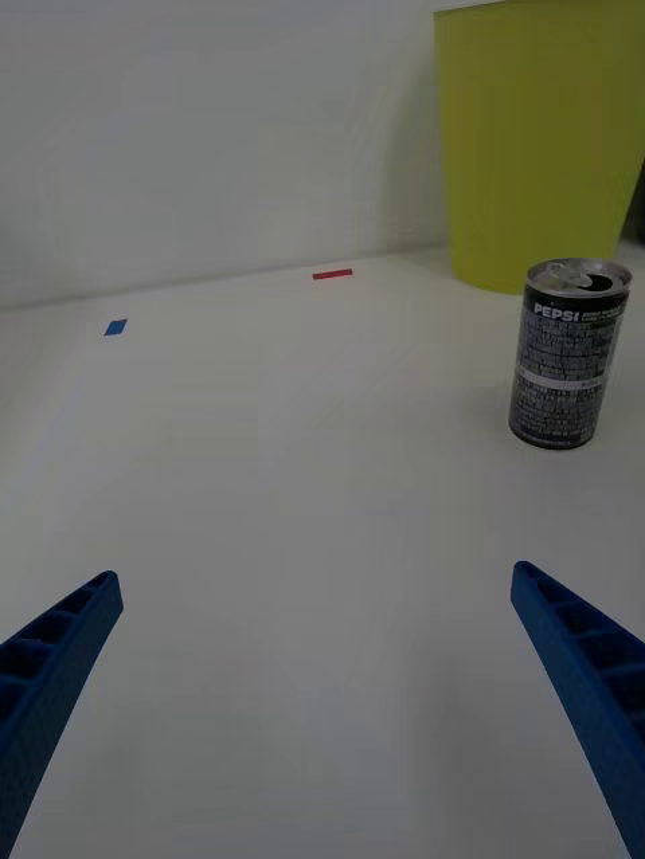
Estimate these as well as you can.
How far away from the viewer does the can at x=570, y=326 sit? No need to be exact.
27 centimetres
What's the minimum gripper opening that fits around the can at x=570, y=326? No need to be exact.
5 centimetres
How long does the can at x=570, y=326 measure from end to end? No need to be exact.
11 centimetres
